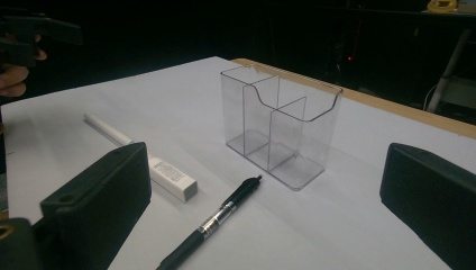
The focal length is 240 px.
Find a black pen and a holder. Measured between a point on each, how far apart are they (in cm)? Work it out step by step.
Black pen: at (247, 190), depth ~ 25.2 cm
Holder: at (287, 137), depth ~ 23.8 cm
Gap in the image plane ~ 6.7 cm
Depth gap = 25.2 - 23.8 = 1.4 cm
Total distance = sqrt(gap in the image plane**2 + depth gap**2) = sqrt(6.7**2 + 1.4**2) = 6.8 cm
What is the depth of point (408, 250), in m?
0.202
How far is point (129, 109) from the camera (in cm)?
43.6
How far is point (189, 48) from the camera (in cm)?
105.1
